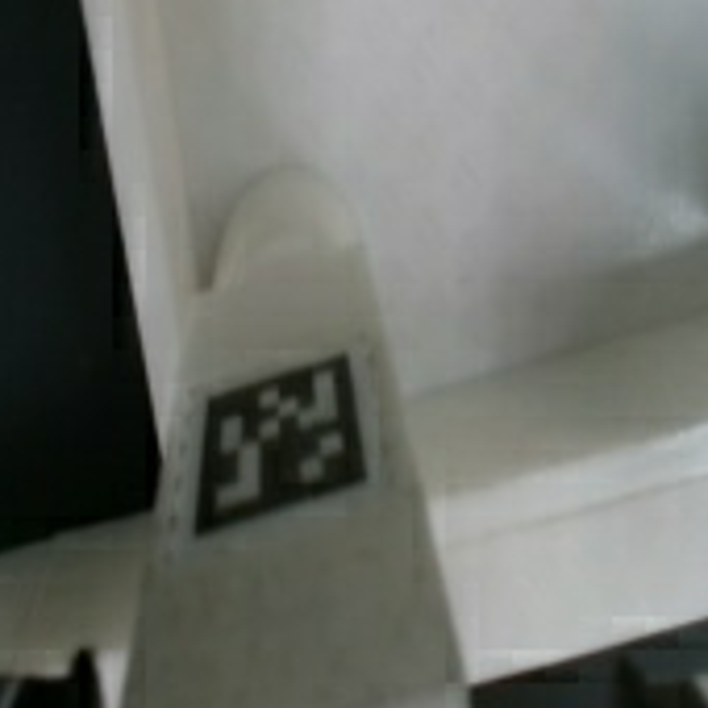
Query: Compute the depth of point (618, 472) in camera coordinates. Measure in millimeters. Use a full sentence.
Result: From where the picture was taken, point (618, 472) is about 133 millimeters away.
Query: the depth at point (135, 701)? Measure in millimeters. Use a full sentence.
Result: The camera sees point (135, 701) at a depth of 60 millimeters.
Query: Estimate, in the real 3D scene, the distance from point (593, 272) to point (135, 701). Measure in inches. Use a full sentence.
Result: The Euclidean distance from point (593, 272) to point (135, 701) measures 4.8 inches.
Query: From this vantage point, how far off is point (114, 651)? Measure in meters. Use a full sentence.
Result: Relative to the camera, point (114, 651) sits at a depth of 0.133 meters.
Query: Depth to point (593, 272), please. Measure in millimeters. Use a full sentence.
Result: Measured from the camera, point (593, 272) is 151 millimeters away.
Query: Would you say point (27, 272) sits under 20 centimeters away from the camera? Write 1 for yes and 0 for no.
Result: 1
